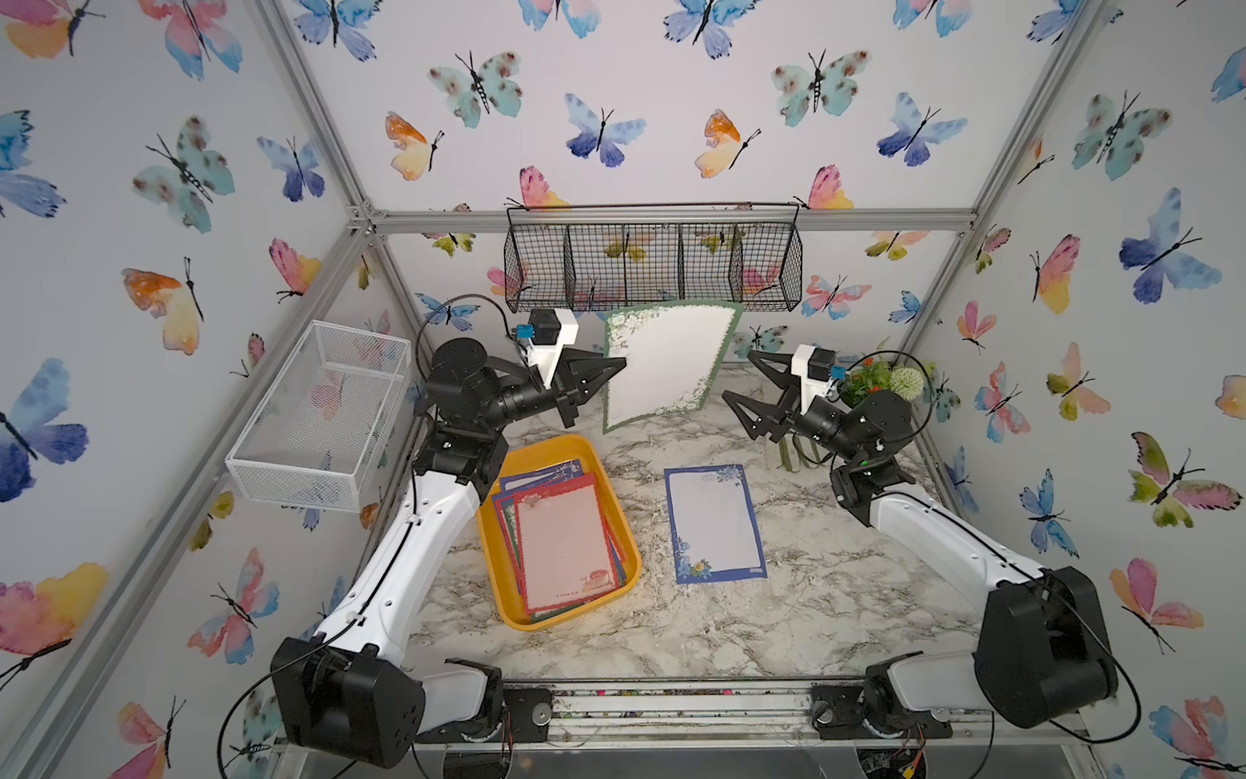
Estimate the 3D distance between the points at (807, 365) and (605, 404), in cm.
27.3
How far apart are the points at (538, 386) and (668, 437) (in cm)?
55.5
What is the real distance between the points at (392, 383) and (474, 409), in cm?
27.1
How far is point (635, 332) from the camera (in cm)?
59.1
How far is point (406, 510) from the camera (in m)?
0.484
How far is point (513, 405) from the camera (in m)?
0.574
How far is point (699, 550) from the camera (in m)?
0.923
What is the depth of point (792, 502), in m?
0.995
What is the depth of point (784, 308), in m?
0.966
